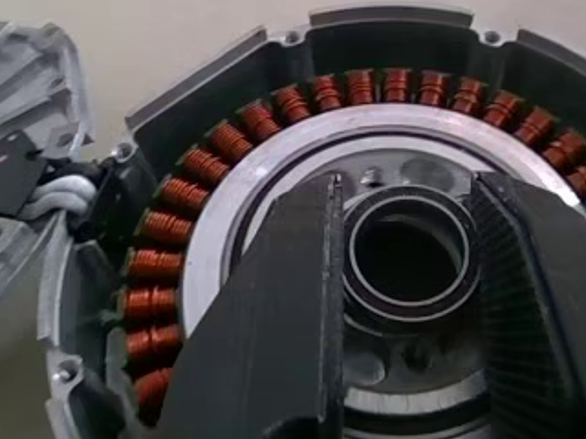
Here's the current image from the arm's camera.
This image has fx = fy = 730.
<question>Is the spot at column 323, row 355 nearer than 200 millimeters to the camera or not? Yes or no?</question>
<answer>yes</answer>
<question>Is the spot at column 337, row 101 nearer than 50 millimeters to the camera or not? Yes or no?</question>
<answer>no</answer>
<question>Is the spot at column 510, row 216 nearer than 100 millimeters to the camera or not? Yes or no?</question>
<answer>yes</answer>
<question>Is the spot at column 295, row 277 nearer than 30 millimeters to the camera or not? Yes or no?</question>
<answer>no</answer>
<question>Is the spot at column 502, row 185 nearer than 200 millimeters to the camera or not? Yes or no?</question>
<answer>yes</answer>
